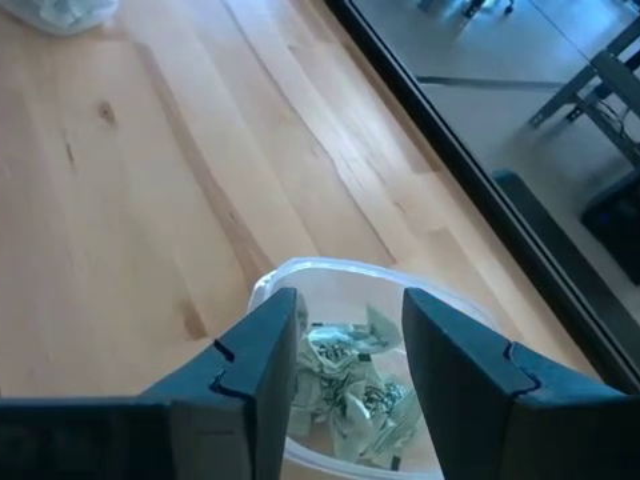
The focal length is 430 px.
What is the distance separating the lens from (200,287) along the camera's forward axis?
22.9 centimetres

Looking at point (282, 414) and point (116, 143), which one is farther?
point (116, 143)

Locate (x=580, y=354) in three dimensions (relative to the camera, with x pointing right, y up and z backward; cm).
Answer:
(20.4, -8.9, -33.9)

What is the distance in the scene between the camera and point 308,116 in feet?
1.155

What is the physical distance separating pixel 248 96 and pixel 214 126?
49 millimetres

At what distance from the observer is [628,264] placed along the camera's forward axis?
2210mm

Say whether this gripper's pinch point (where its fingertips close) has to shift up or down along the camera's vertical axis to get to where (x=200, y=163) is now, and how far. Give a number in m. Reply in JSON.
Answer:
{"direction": "up", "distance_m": 0.067}

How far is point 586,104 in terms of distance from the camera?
2725 mm

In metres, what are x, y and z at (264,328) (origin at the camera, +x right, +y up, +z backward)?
(-0.010, -0.016, -0.081)

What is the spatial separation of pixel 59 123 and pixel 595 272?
7.764 ft

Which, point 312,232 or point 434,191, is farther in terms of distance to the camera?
point 434,191

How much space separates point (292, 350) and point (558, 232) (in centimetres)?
236.8

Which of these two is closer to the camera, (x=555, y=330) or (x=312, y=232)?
(x=312, y=232)

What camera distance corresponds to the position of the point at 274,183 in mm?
294

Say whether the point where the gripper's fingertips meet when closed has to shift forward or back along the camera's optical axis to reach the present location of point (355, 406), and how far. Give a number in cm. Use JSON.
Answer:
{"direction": "forward", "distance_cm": 7.7}

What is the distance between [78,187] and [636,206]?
8.347 feet

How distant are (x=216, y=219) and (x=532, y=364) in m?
0.214

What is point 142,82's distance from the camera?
0.957ft

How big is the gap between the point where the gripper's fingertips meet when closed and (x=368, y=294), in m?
0.117

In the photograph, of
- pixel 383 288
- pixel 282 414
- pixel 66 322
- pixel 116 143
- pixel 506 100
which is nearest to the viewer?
pixel 282 414

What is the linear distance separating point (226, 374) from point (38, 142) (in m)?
0.231

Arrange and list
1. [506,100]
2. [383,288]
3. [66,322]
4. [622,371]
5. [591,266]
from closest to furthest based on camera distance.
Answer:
[66,322] < [383,288] < [622,371] < [591,266] < [506,100]

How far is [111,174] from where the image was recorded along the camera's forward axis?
0.242m

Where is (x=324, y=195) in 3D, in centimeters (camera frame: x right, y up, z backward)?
(0.3, 3.2, -31.0)

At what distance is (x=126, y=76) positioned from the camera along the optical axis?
0.288m

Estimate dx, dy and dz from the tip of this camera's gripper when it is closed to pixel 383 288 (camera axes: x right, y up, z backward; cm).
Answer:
(2.3, -0.7, -11.5)

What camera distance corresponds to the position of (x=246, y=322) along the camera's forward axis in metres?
0.085
